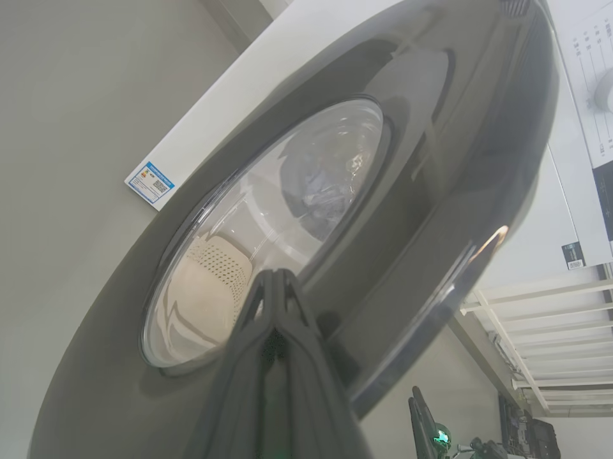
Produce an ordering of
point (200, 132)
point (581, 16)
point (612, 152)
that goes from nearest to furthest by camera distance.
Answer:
point (581, 16) → point (612, 152) → point (200, 132)

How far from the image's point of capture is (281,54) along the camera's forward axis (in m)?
0.408

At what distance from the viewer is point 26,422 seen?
0.413 m

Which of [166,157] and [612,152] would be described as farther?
[166,157]

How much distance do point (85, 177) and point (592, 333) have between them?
211.4 cm

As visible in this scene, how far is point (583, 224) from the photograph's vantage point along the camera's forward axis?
1.559 ft

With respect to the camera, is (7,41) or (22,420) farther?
(7,41)

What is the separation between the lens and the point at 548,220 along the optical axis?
1.587 feet

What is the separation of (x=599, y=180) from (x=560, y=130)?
102 millimetres

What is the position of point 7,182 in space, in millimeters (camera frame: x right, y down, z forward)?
(-520, -81, 492)

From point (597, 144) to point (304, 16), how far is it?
1.290 ft

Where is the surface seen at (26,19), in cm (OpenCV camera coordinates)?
(-59.7, -45.1, 58.6)

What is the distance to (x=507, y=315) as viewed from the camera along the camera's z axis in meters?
1.644

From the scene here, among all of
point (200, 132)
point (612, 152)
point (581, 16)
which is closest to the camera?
point (581, 16)

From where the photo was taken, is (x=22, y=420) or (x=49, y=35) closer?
(x=22, y=420)

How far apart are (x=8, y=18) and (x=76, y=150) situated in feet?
1.031

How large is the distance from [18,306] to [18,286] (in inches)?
1.26

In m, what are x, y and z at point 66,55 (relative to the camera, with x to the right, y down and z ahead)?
(-0.536, -0.393, 0.637)

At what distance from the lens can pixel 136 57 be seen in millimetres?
767

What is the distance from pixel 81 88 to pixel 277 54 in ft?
1.723

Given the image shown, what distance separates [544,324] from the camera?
5.272 feet

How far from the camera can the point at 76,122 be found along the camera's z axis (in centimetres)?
61.5

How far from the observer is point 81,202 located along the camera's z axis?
1.893ft
